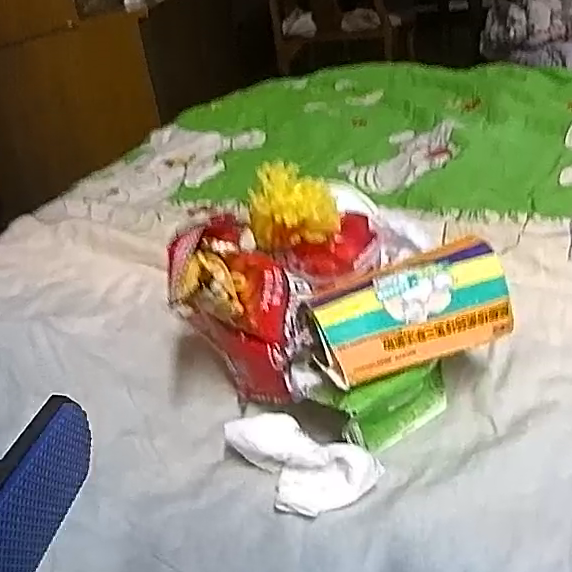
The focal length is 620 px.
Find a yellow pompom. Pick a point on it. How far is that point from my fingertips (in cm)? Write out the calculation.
Where the fingertips would meet: pixel (346, 395), depth ≈ 12.9 cm
Yellow pompom: pixel (290, 211), depth ≈ 33.7 cm
Ahead = object depth − fingertip depth = 33.7 − 12.9 = 20.8 cm
Right of the fingertips ≈ -2.9 cm
Down from the fingertips ≈ -4.4 cm
Straight-line distance = √(ahead² + right² + down²) = √(20.8² + (-2.9)² + (-4.4)²) = 21.5 cm
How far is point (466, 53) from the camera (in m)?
2.756
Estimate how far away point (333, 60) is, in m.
2.105
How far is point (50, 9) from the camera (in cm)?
104.6
